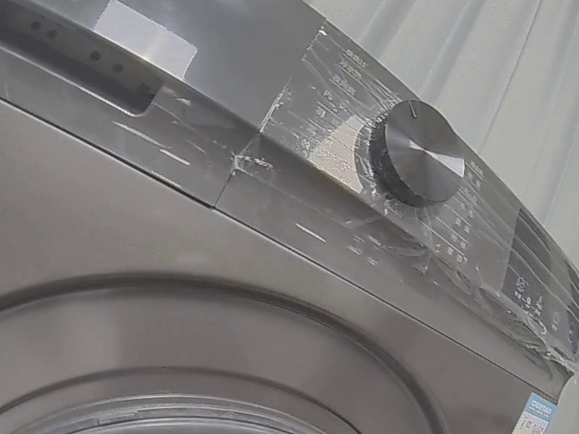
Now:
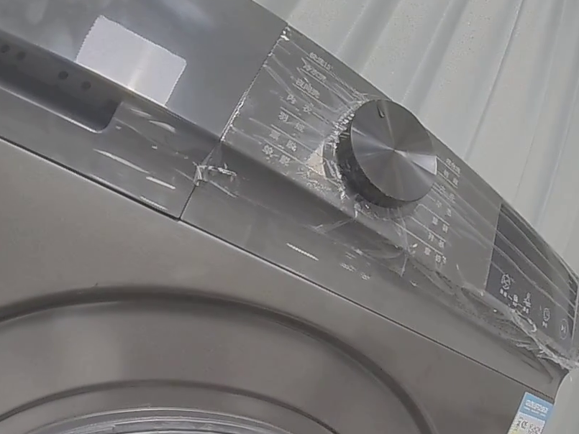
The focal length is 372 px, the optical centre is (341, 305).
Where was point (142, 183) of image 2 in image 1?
[178, 170]
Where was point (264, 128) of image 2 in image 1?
[301, 122]
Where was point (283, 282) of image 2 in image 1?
[312, 274]
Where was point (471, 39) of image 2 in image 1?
[486, 40]
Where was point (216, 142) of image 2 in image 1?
[254, 133]
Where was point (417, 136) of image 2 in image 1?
[446, 139]
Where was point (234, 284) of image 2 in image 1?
[264, 274]
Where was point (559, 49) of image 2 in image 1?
[573, 54]
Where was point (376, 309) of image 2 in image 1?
[398, 305]
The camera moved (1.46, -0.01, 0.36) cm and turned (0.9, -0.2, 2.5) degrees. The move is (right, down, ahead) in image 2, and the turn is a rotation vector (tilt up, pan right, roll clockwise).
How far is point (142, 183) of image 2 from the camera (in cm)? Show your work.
Match in image 1: (178, 170)
Lens distortion: too large to triangulate
Estimated depth ≈ 14.8 cm
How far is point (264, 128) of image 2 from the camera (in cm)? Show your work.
Match in image 1: (301, 122)
Lens distortion: too large to triangulate
Estimated depth ≈ 16.4 cm
